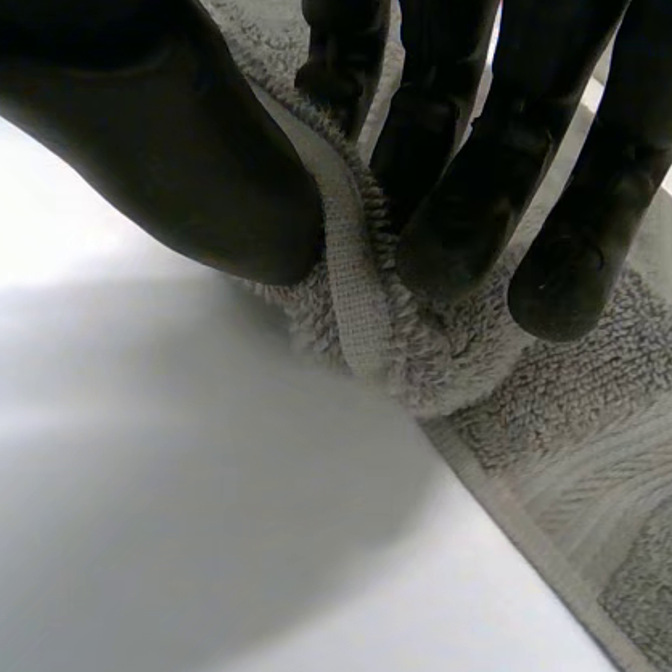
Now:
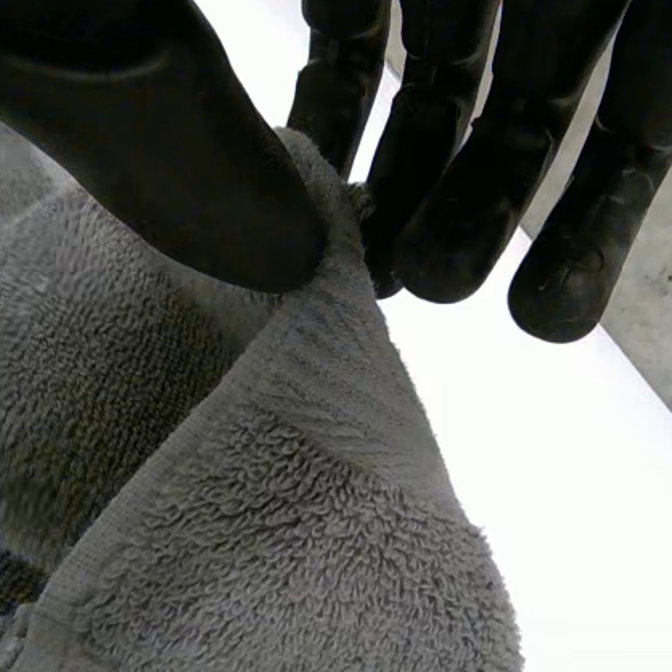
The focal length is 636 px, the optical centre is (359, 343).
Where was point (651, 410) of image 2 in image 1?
out of view
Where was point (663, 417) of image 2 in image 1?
out of view
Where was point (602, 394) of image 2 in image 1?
out of view
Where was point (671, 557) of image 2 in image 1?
out of view
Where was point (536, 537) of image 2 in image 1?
out of view
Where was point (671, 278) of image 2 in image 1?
out of view
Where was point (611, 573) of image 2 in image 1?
out of view
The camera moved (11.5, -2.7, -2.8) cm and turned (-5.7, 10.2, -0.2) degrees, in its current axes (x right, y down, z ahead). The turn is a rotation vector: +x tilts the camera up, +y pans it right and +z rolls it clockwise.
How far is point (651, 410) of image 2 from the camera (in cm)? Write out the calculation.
Match in image 1: out of view, so can't triangulate
Depth by eye ≈ 56.9 cm
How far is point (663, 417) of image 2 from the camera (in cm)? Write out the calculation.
Match in image 1: out of view, so can't triangulate
Depth by eye ≈ 57.7 cm
